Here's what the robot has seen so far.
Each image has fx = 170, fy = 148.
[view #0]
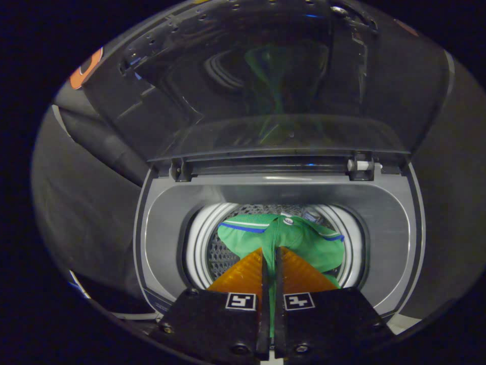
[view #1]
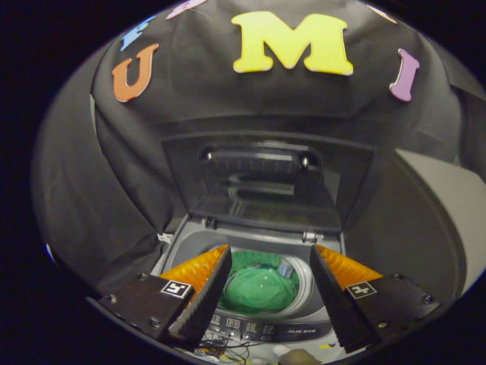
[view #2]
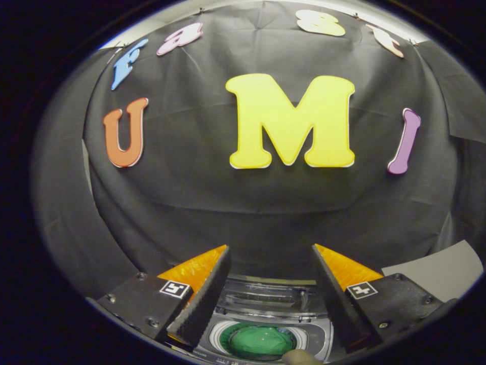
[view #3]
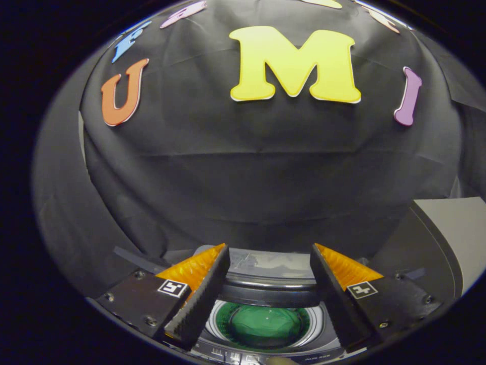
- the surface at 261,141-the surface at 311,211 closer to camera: The surface at 261,141.
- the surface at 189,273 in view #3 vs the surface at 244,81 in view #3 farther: The surface at 244,81 in view #3.
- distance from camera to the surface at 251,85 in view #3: 37.0cm.
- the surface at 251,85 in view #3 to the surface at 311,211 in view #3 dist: 55.6cm.
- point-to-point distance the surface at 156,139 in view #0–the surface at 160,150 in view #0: 2.4cm.
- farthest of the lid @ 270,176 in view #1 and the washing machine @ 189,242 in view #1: The washing machine.
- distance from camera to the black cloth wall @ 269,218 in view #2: 54.1cm.
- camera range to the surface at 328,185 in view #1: 24.9cm.
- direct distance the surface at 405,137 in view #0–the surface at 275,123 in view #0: 14.7cm.
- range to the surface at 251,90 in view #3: 38.0cm.
